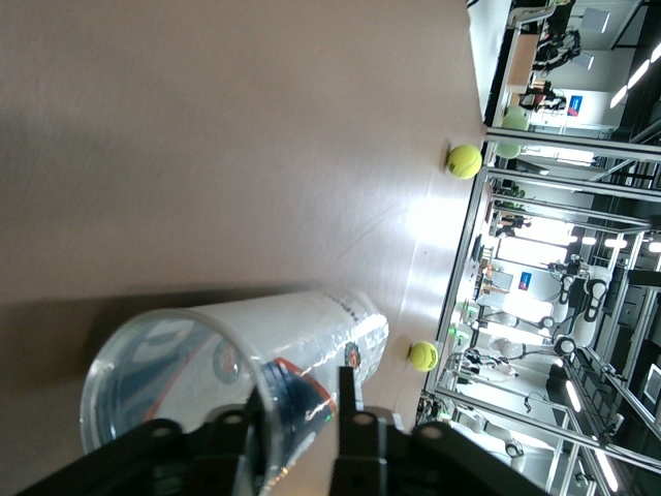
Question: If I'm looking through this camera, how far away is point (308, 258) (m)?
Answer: 0.310 m.

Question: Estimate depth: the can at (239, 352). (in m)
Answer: 0.139 m.

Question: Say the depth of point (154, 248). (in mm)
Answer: 167 mm.

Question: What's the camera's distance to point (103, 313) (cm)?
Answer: 15.1 cm.

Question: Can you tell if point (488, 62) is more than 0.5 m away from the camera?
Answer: Yes.

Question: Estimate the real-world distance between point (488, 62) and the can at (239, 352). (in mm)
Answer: 1222 mm.

